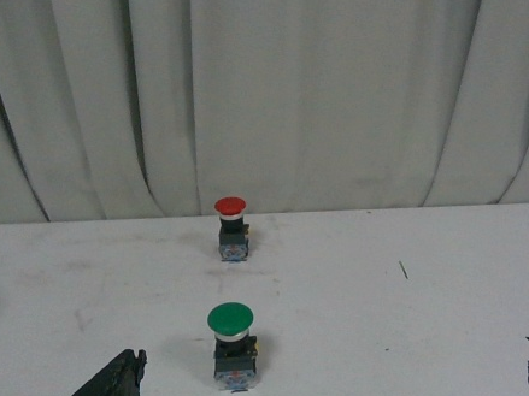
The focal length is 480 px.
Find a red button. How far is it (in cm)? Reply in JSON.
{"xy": [231, 205], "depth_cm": 57.8}
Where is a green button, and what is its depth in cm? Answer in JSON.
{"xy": [231, 319], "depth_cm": 39.3}
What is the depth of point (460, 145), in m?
0.643
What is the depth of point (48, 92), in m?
0.589
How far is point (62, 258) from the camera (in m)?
0.622
